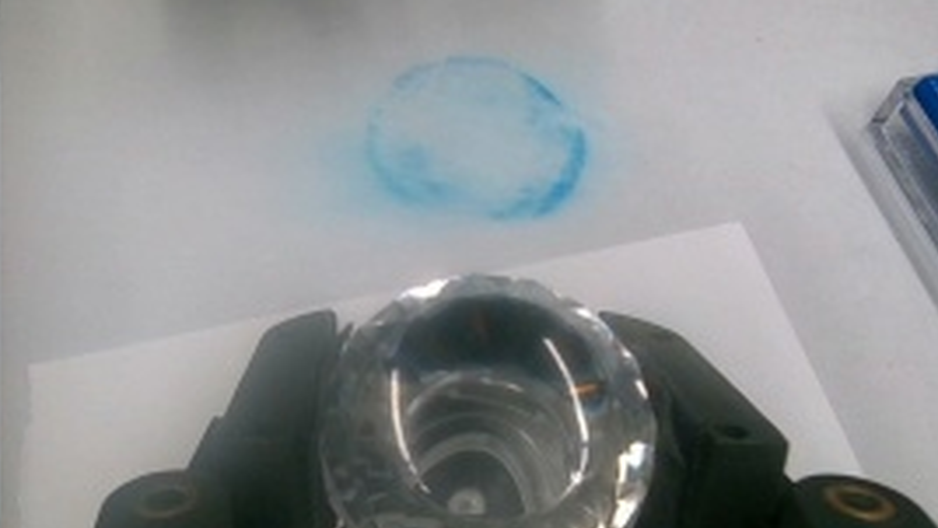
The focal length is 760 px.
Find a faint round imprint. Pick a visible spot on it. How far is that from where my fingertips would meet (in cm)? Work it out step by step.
Where the fingertips would meet: at (464, 400), depth ≈ 11.2 cm
Faint round imprint: at (474, 145), depth ≈ 16.9 cm
Forward = object depth − fingertip depth = 16.9 − 11.2 = 5.7 cm
Right of the fingertips ≈ 0.7 cm
Down from the fingertips ≈ -5.3 cm
Total distance = √(forward² + right² + down²) = √(5.7² + 0.7² + (-5.3)²) = 7.8 cm
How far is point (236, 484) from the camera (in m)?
0.076
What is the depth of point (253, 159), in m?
0.168
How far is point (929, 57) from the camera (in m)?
0.177
